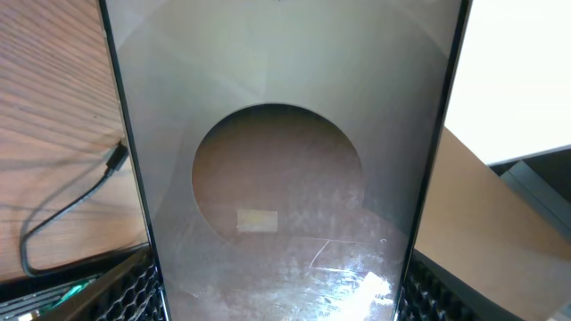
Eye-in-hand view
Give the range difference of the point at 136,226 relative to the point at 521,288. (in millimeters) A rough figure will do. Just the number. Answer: -421
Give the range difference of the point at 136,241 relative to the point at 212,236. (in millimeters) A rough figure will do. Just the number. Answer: 391
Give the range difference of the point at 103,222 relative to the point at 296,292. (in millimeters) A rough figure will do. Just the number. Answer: 258
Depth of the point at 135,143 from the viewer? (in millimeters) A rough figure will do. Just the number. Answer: 76
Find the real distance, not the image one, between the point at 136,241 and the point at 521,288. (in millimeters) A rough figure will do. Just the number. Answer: 1042
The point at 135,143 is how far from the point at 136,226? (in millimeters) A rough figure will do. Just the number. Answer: 410
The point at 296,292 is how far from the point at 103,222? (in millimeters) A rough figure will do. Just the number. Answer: 345
